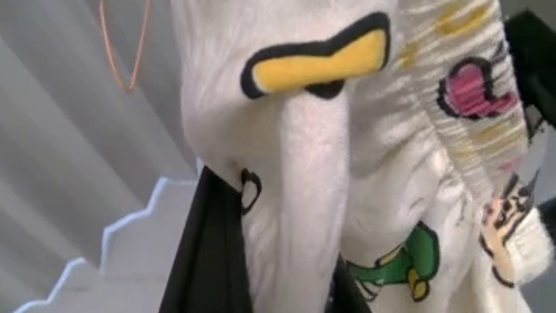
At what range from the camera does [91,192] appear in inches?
56.89

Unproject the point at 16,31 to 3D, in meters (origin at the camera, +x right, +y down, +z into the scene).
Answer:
(-0.594, -0.286, 1.090)

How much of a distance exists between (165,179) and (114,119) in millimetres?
314

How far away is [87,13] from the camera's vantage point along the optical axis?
1.177 m

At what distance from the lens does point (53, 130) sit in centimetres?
126.3

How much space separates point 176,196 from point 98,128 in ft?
1.189

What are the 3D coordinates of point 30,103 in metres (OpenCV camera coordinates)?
(-0.614, -0.134, 1.189)

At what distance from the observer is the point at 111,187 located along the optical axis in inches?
57.92

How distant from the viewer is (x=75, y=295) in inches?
57.16

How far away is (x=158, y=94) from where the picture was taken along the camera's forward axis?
1.416 m

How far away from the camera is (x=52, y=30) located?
1150 mm

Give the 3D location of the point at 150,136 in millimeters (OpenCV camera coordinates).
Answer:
(-379, -60, 1470)

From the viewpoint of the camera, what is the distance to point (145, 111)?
55.10 inches

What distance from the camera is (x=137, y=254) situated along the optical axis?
1.498 metres
